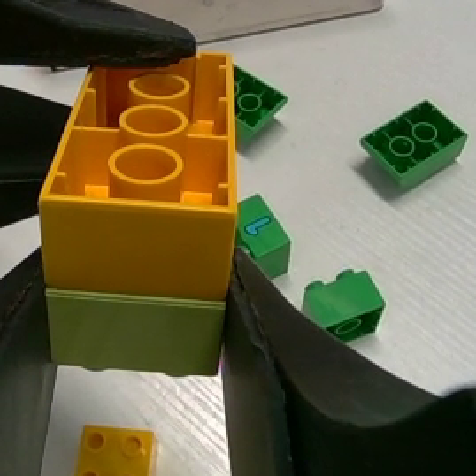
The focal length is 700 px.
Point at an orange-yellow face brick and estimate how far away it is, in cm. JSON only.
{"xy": [117, 455], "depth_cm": 29.5}
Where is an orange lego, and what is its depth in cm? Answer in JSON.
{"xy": [140, 186], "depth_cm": 11.7}
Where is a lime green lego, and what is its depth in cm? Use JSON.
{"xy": [96, 331], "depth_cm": 13.1}
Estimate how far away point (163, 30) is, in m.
0.153
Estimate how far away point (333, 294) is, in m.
0.313
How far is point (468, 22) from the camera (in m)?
0.443
